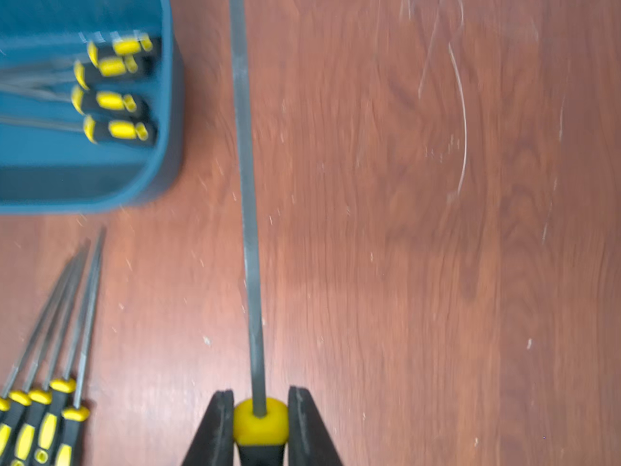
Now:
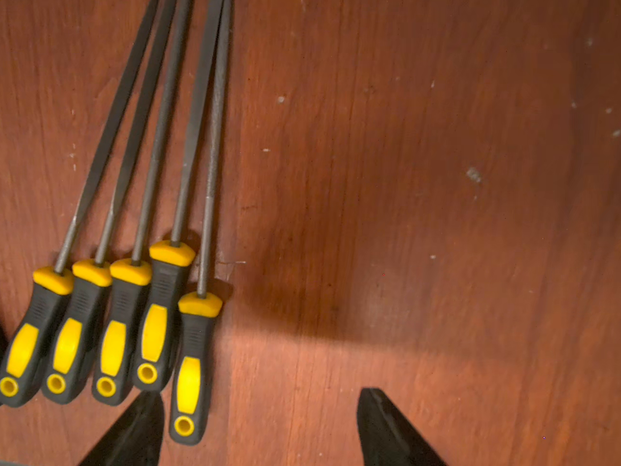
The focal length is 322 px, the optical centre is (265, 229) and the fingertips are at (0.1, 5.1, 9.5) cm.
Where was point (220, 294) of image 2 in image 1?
[89, 407]
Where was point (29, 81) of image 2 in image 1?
[6, 298]
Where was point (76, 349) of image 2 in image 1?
[5, 443]
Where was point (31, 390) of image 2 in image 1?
out of view
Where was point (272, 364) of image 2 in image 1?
[116, 451]
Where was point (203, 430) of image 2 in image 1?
out of view
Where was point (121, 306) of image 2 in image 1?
[33, 416]
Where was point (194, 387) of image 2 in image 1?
[66, 464]
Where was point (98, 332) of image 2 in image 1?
[19, 432]
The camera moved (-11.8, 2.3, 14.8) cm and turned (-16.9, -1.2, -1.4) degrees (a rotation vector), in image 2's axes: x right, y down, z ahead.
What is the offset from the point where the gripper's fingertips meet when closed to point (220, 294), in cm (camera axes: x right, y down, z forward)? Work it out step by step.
Match in image 1: (89, 407)
Lens distortion: small
With the camera's turn undone = (89, 407) rotated by (16.9, 1.2, 1.4) degrees = (112, 293)
Shift in x = 112 - 220 = -108 px
Pixels from centre = 112 - 265 = -153 px
Depth = (focal length * move right - pixels from centre * move ahead) / shift = (322 * (-11.8) - (-153) * 14.8) / (-108) = (-3799.6 - (-2264.4)) / (-108) = -1535.2 / (-108) = 14.2 cm
Right of the camera ~ -2.0 cm
Down from the camera ~ 2.7 cm
Offset = (right, down, depth) - fingertips = (-2.0, 2.7, 14.2) - (0.1, 5.1, 9.5) = (-2.1, -2.4, 4.7) cm
Between the fingers? no
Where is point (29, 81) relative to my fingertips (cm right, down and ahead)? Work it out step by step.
Match in image 1: (6, 298)
Lens distortion: small, but non-square pixels can throw off triangulation
Depth by eye ~ 12.9 cm
Right of the camera ~ -9.5 cm
Down from the camera ~ -5.5 cm
Offset = (right, down, depth) - fingertips = (-9.5, -5.5, 12.9) - (0.1, 5.1, 9.5) = (-9.6, -10.6, 3.4) cm
Between the fingers? no
